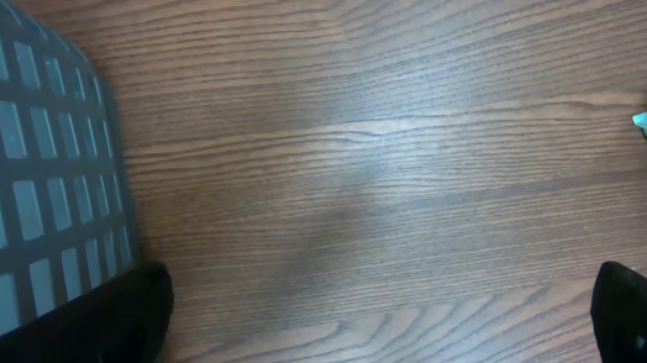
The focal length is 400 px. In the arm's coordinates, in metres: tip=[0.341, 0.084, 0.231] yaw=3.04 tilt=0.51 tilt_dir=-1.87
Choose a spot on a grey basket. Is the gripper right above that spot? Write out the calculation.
Grey basket: pixel (57, 220)
Spot straight below the gripper: (342, 196)
Gap right in the image ≈ -0.146 m
Gap up in the image ≈ -0.002 m
Image right, in the arm's axes = (cos(yaw), sin(yaw)) = (cos(3.04), sin(3.04)) = (-0.995, 0.101)
Image up, in the arm's axes = (-sin(yaw), cos(yaw)) = (-0.101, -0.995)
Move = gap right * image right + gap up * image up = -0.146 * (-0.995, 0.101) + (-0.002) * (-0.101, -0.995) = (0.145, -0.013) m
Goal = tip + move = (0.341, 0.084) + (0.145, -0.013) = (0.486, 0.071) m
Length of the move = sqrt(0.145^2 + (-0.013)^2) = 0.146 m
Lined up (within 0.02 m)? 0.146 >= 0.02, so no
